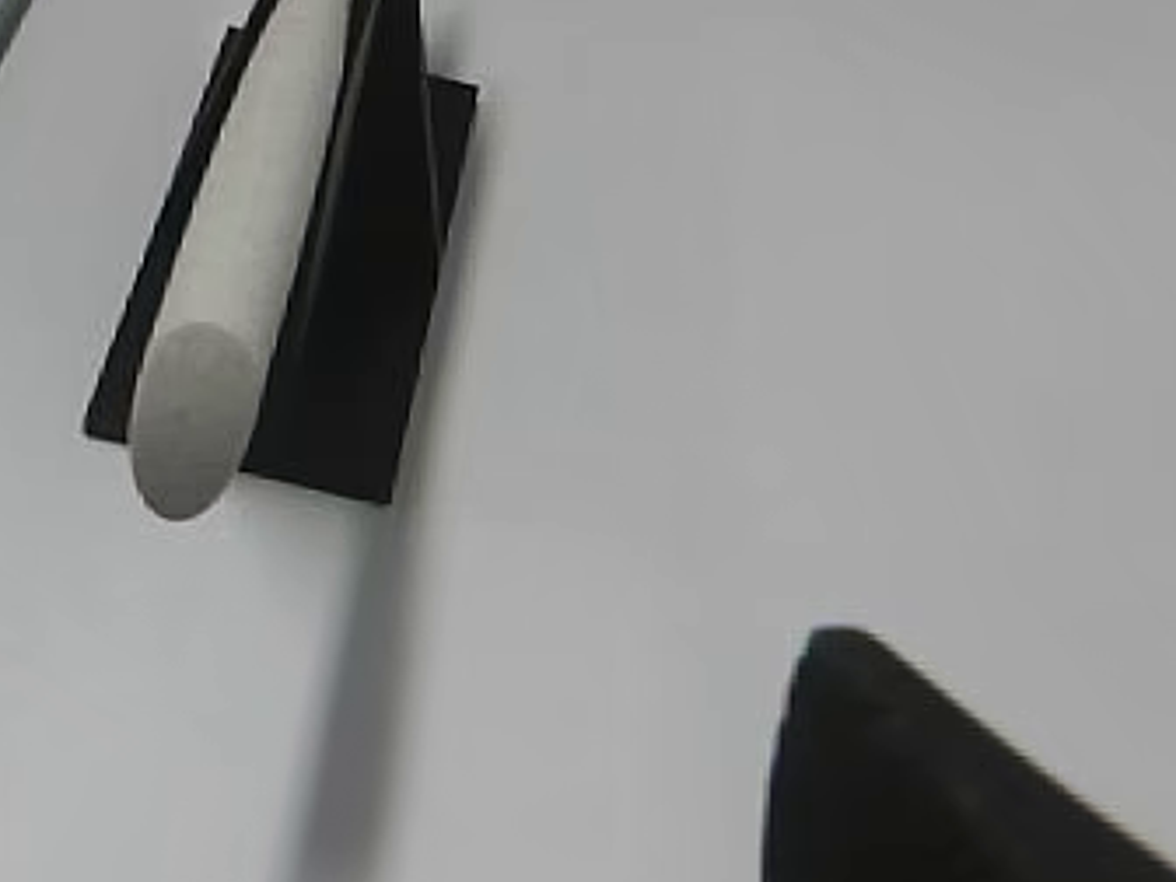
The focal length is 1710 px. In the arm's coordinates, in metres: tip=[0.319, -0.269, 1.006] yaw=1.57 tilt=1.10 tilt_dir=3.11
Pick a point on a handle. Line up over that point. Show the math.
Handle: pixel (243, 225)
Where the gripper would land: below the picture
Error right in the picture ≈ -0.010 m
Error up in the picture ≈ 0.133 m
Picture right, in the arm's axes = (cos(yaw), sin(yaw)) = (cos(1.57), sin(1.57)) = (0.001, 1.000)
Picture up, in the arm's axes = (-sin(yaw), cos(yaw)) = (-1.000, 0.001)
Move = error right * picture right + error up * picture up = -0.010 * (0.001, 1.000) + 0.133 * (-1.000, 0.001) = (-0.133, -0.010) m
New position = tip + move = (0.319, -0.269) + (-0.133, -0.010) = (0.186, -0.279) m
Length of the move = sqrt((-0.133)^2 + (-0.010)^2) = 0.133 m
Lined up before moving (within 0.02 m)? 0.133 >= 0.02, so no
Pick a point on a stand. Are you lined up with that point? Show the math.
Stand: pixel (386, 292)
Where the gripper would land: below the picture
Error right in the picture ≈ 0.028 m
Error up in the picture ≈ 0.255 m
Picture right, in the arm's axes = (cos(yaw), sin(yaw)) = (cos(1.57), sin(1.57)) = (0.001, 1.000)
Picture up, in the arm's axes = (-sin(yaw), cos(yaw)) = (-1.000, 0.001)
Move = error right * picture right + error up * picture up = 0.028 * (0.001, 1.000) + 0.255 * (-1.000, 0.001) = (-0.255, 0.028) m
New position = tip + move = (0.319, -0.269) + (-0.255, 0.028) = (0.064, -0.241) m
Length of the move = sqrt((-0.255)^2 + 0.028^2) = 0.257 m
Lined up (within 0.02 m)? 0.257 >= 0.02, so no
